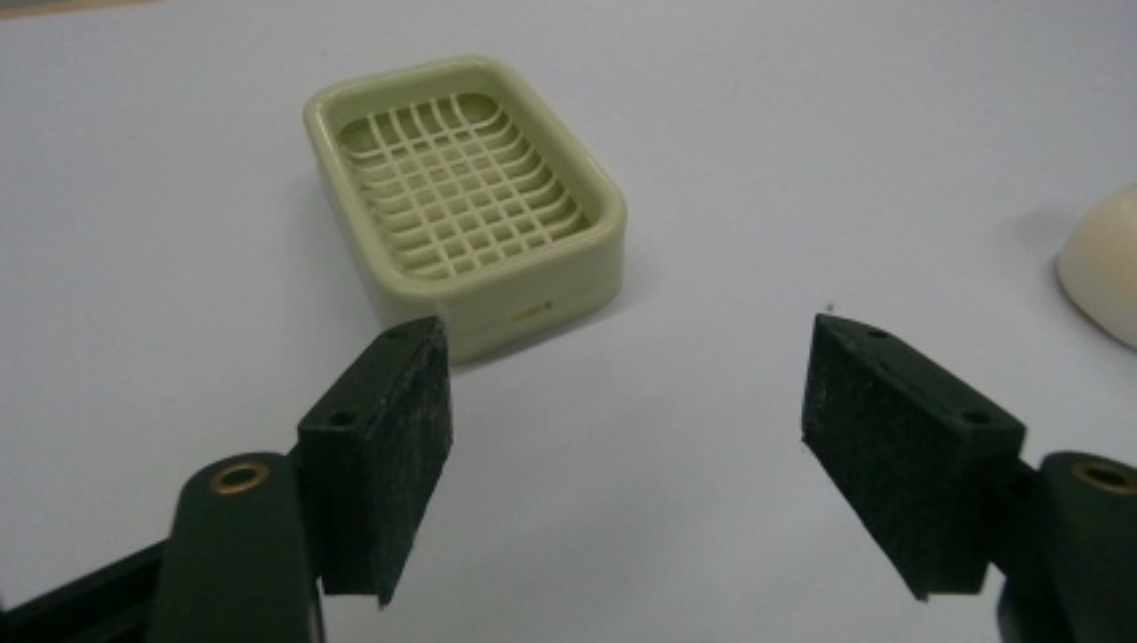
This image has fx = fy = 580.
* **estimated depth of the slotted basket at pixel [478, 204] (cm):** 21.5
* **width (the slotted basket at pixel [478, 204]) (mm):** 85
